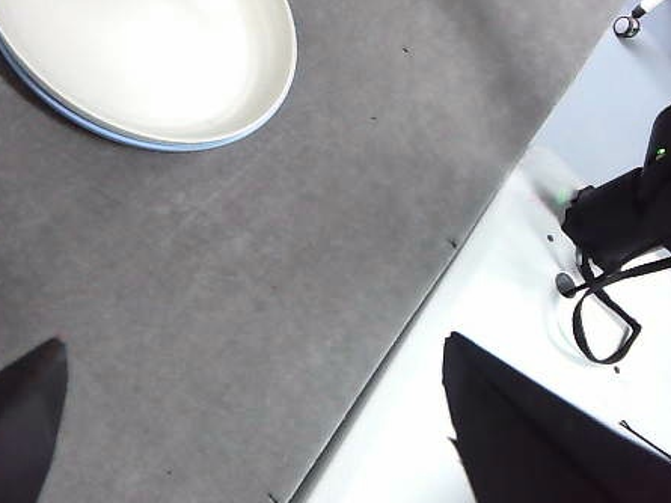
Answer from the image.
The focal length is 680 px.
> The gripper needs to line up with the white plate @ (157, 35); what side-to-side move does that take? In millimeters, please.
Best guess: 65 mm to the left.
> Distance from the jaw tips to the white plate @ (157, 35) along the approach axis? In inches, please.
13.5 in along the approach axis.
